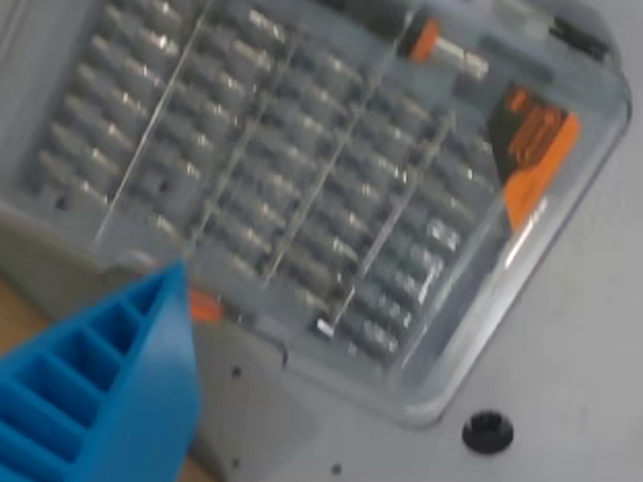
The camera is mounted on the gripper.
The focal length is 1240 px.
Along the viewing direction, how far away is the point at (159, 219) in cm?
39.1 centimeters

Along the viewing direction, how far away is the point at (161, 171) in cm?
38.5 centimeters

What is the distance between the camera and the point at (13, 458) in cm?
11.6 centimeters

